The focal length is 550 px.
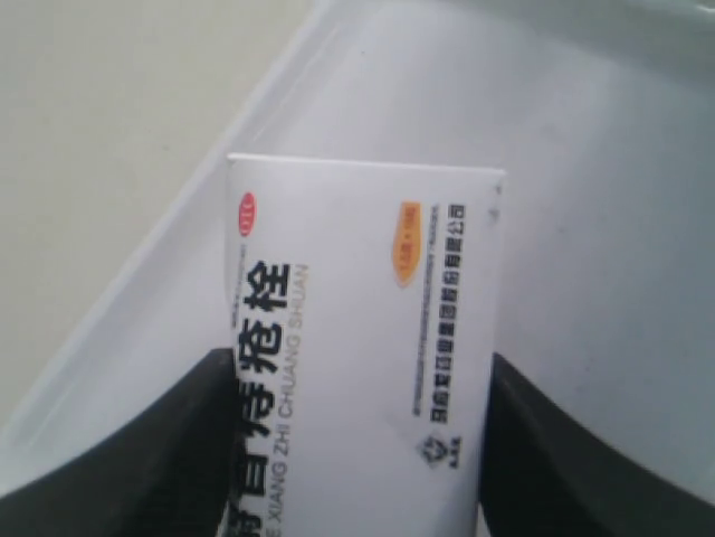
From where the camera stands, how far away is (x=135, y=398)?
0.616 feet

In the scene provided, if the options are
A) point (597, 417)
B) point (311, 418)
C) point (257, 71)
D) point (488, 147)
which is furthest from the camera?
point (257, 71)

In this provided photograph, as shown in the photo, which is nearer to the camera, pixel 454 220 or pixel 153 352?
pixel 454 220

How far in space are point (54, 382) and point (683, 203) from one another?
0.684 ft

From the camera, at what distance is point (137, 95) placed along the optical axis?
0.238m

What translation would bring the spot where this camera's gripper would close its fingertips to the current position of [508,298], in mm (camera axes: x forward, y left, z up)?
(41, -43, 16)

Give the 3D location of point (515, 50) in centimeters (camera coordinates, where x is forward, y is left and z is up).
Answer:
(18.6, -5.4, 6.5)

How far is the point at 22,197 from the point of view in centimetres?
23.9

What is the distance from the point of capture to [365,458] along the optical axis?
87 mm

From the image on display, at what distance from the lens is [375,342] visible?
95mm

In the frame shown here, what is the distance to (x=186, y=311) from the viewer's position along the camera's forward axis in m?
0.193

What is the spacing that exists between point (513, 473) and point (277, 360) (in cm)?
4.3

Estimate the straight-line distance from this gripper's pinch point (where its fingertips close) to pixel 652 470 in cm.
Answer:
7.8

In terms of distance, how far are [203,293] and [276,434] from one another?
105 mm

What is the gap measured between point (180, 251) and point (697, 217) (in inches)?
6.48

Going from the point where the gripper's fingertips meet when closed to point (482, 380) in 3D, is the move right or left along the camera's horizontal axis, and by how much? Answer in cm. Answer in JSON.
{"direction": "right", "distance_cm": 2.0}

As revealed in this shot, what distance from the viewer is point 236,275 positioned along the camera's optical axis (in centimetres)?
9.9

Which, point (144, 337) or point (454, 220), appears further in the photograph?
point (144, 337)

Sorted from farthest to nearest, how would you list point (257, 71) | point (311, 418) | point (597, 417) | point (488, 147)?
point (257, 71) → point (488, 147) → point (597, 417) → point (311, 418)

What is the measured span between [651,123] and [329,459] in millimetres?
142

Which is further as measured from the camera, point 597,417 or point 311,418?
point 597,417

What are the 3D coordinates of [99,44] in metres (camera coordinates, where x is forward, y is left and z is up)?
(0.257, 0.118, 0.092)

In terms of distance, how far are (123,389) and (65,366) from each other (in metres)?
0.023

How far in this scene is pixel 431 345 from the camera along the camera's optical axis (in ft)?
0.310

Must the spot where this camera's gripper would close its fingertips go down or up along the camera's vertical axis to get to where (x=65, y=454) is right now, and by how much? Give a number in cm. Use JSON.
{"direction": "down", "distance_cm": 4.0}

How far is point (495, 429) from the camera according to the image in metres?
0.096

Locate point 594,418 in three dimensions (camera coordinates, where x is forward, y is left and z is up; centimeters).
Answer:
(14.4, -6.2, -4.6)
